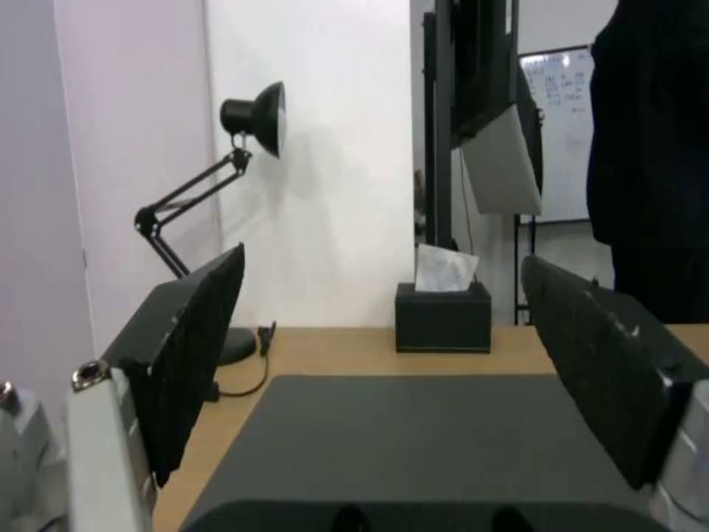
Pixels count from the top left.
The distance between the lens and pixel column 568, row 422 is 52.1 centimeters.
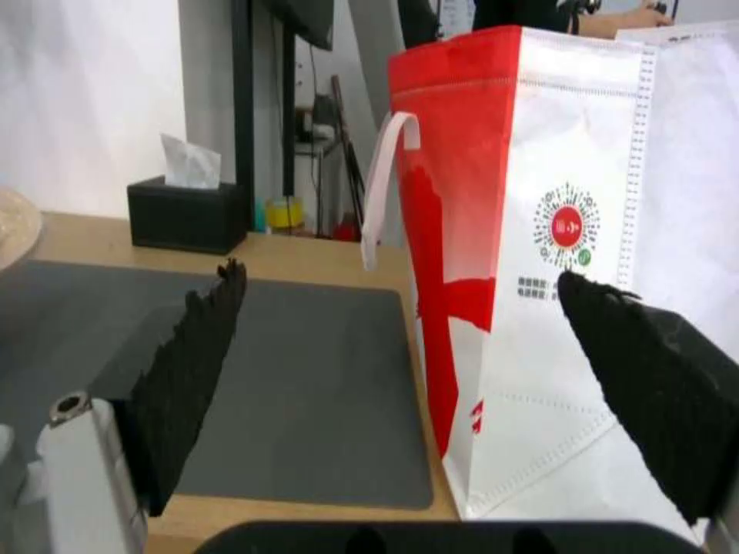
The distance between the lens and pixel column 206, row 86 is 93.3 centimeters.
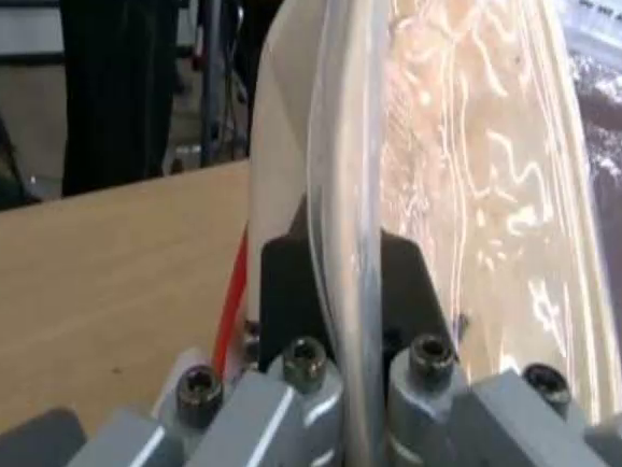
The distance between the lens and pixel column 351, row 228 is 11.8 centimeters.
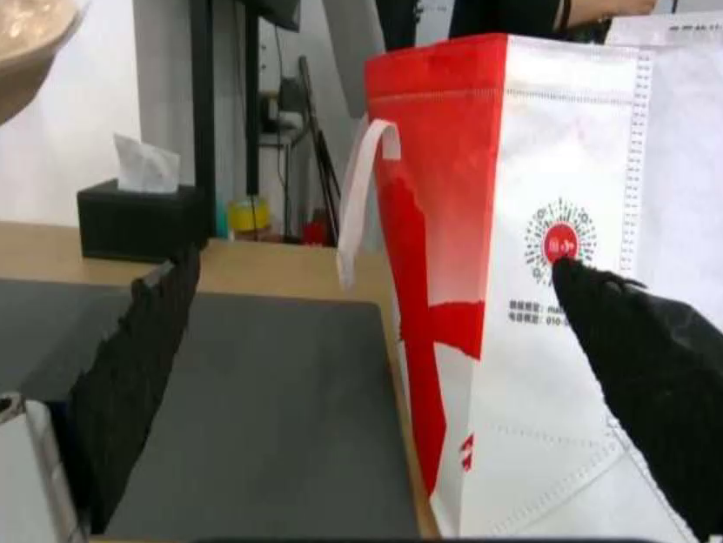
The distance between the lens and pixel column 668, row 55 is 26.8 centimeters.
